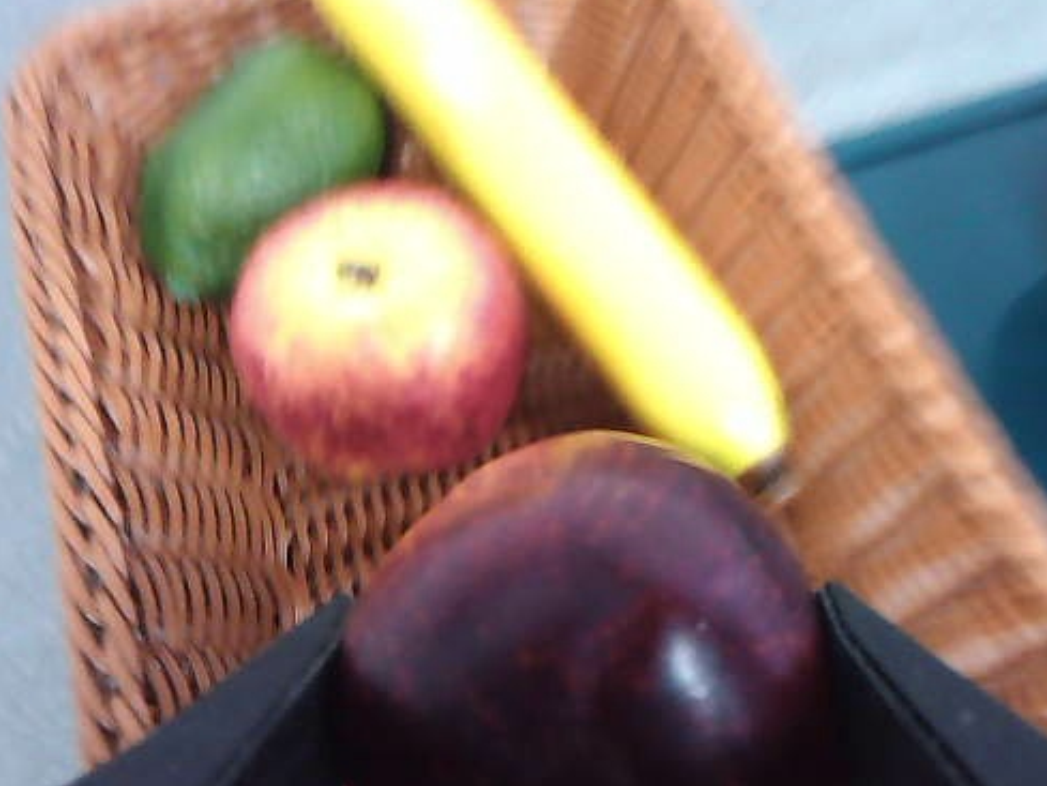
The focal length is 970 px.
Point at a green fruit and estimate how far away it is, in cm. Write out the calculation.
Pixel: (260, 129)
Endpoints: (141, 249), (360, 73)
Size in pixels = sqrt((360 - 141)^2 + (249 - 73)^2) = 281 px
Real size ≈ 7.5 cm
Depth = focal length * real size / size in pixels = 970 * 7.5 / 281 = 25.9 cm
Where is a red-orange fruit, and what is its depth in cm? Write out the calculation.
Pixel: (382, 322)
Endpoints: (230, 328), (525, 328)
Size in pixels = 525 - 230 = 295 px
Real size ≈ 6.7 cm
Depth = focal length * real size / size in pixels = 970 * 6.7 / 295 = 22.0 cm
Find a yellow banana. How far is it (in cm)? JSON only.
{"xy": [534, 191], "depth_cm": 25.4}
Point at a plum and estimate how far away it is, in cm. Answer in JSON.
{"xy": [587, 662], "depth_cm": 8.7}
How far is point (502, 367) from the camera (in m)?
0.230
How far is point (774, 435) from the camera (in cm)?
23.4
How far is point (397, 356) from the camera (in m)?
0.212
